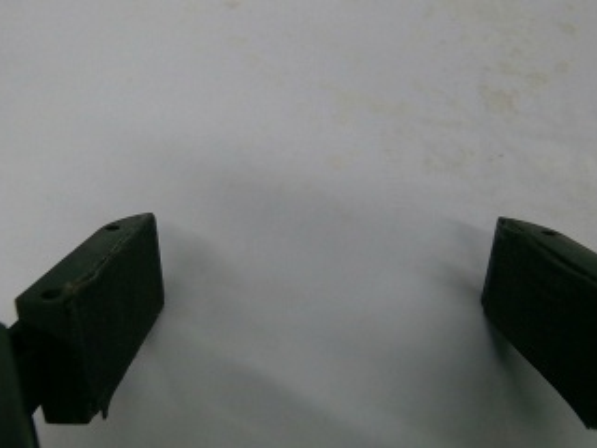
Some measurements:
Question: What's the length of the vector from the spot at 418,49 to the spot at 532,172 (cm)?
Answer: Looks like 6 cm.

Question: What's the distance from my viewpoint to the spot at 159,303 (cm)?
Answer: Roughly 11 cm.

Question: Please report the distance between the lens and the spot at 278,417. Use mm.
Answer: Depth: 96 mm.

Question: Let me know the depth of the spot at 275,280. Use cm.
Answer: The depth is 11 cm.

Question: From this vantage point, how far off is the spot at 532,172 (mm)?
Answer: About 128 mm from the camera.

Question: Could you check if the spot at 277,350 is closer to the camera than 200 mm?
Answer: Yes.

